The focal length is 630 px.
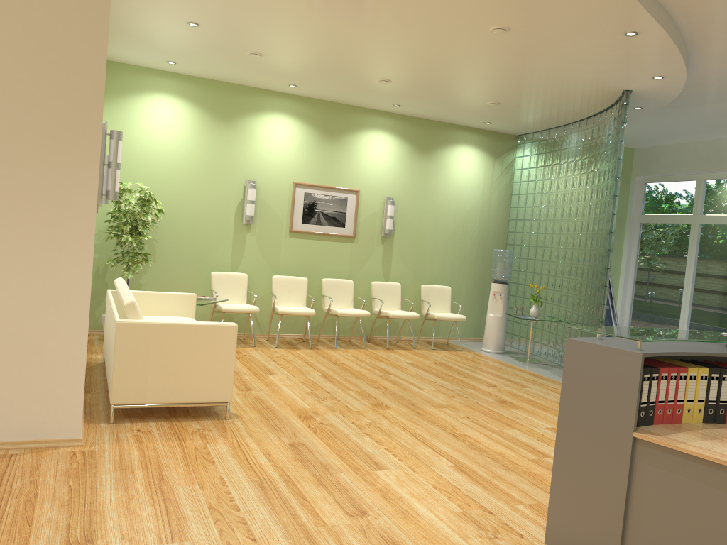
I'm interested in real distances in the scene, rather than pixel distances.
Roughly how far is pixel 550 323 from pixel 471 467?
505 cm

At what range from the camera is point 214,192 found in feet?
27.1

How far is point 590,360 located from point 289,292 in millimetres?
5867

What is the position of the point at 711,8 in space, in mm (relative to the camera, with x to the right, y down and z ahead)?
(2700, -2045, 4881)

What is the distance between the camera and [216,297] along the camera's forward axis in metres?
7.85

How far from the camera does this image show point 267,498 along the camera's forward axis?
11.4ft

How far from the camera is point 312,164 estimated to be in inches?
345

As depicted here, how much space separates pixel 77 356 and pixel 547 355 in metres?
6.68

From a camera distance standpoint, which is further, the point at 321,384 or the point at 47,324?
the point at 321,384

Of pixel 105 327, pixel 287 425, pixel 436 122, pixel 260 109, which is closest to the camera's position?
pixel 287 425

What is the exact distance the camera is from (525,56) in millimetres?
6003

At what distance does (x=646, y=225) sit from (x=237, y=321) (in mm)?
7208

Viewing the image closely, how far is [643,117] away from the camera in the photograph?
8.70 meters

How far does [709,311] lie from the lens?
9.75 metres

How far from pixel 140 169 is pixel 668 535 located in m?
7.00

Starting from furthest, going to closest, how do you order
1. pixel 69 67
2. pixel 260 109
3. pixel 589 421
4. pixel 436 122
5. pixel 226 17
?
pixel 436 122 > pixel 260 109 > pixel 226 17 > pixel 69 67 > pixel 589 421

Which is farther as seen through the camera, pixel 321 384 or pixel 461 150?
pixel 461 150

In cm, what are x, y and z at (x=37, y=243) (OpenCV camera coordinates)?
(-198, -18, 383)

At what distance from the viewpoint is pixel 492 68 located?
21.3 ft

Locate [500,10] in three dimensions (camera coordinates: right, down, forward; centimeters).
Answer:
(107, -205, 492)

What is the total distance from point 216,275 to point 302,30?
353 centimetres

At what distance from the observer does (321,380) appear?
643cm

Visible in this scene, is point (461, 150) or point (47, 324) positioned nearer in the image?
point (47, 324)
